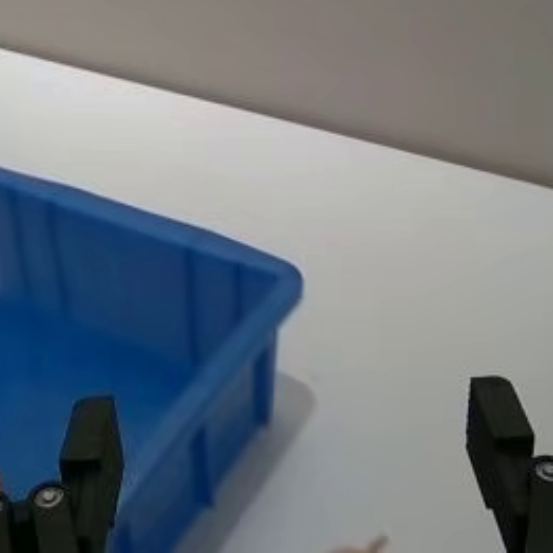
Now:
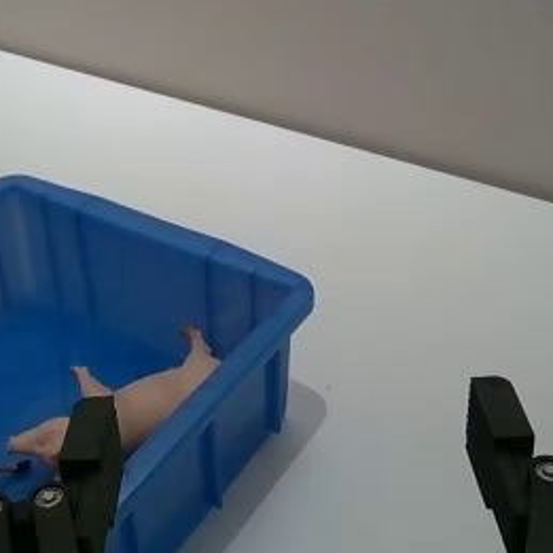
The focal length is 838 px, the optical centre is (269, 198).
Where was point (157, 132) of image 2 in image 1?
[124, 119]
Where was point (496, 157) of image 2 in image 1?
[473, 140]
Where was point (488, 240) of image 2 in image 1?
[468, 223]
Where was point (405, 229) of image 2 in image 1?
[384, 214]
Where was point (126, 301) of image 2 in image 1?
[101, 295]
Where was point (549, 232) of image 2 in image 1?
[529, 214]
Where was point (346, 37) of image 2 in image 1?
[318, 18]
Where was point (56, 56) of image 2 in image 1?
[13, 42]
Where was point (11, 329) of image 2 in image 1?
out of view
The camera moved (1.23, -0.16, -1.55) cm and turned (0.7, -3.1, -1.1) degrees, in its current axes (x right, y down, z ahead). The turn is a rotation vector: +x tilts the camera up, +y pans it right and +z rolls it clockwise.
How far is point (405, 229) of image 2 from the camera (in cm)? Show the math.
Same point in image 1: (384, 214)
Lens distortion: small
With the camera's turn undone = (384, 214) rotated by (-0.7, 3.1, 1.1) degrees = (430, 227)
Shift in x = 430 − 405 = 25 px
Pixels from centre = 430 − 269 = 161 px
Depth = (focal length × move right − pixels from centre × move ahead) / shift = (838 × 1.23 − 161 × (-1.55)) / 25 = (1030.74 − (-249.55)) / 25 = 1280.29 / 25 = 51.2 cm
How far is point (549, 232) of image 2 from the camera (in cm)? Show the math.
Same point in image 1: (529, 214)
Lens distortion: small
With the camera's turn undone = (529, 214) rotated by (-0.7, 3.1, 1.1) degrees = (579, 230)
Shift in x = 579 − 549 = 30 px
Pixels from centre = 579 − 269 = 310 px
Depth = (focal length × move right − pixels from centre × move ahead) / shift = (838 × 1.23 − 310 × (-1.55)) / 30 = (1030.74 − (-480.5)) / 30 = 1511.24 / 30 = 50.4 cm
